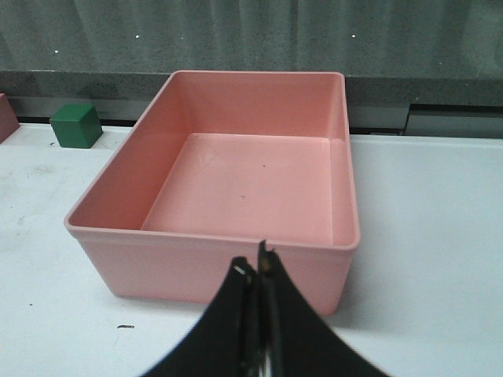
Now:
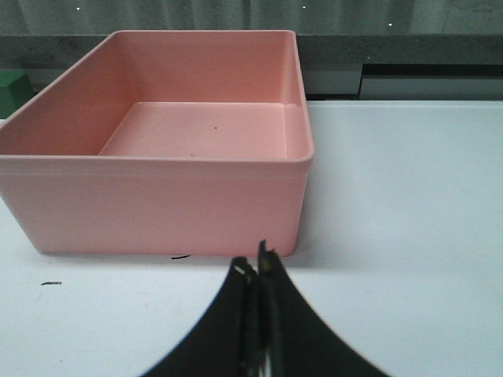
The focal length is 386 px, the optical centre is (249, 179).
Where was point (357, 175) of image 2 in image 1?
[400, 226]
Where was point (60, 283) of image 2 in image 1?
[132, 326]
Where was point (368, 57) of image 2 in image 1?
[417, 98]
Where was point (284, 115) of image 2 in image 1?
[330, 151]
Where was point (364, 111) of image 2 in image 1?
[409, 150]
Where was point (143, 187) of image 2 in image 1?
[206, 257]
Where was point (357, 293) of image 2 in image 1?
[394, 358]
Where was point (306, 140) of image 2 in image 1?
[352, 221]
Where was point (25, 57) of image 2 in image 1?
[92, 91]
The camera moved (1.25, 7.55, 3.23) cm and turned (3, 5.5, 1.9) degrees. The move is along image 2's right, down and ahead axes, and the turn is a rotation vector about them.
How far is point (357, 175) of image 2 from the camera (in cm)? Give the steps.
In image 1: (400, 226)
Lens distortion: small
Without the rotation = (400, 226) rotated by (-3, -5.5, -1.9) degrees = (361, 240)
Disparity in y = 240 − 175 = 65 px
Pixels from centre = 240 − 179 = 61 px
Depth = (focal length × move down − pixels from centre × move ahead) ÷ disparity = (386 × 7.55 − 61 × 3.23) ÷ 65 = (2914.3 − 197.03) ÷ 65 = 2717.27 ÷ 65 = 41.8 cm
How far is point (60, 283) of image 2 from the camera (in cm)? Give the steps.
In image 1: (132, 326)
Lens distortion: small
Without the rotation = (132, 326) rotated by (-3, -5.5, -1.9) degrees = (93, 360)
Disparity in y = 360 − 283 = 77 px
Pixels from centre = 360 − 179 = 181 px
Depth = (focal length × move down − pixels from centre × move ahead) ÷ disparity = (386 × 7.55 − 181 × 3.23) ÷ 77 = (2914.3 − 584.63) ÷ 77 = 2329.67 ÷ 77 = 30.3 cm
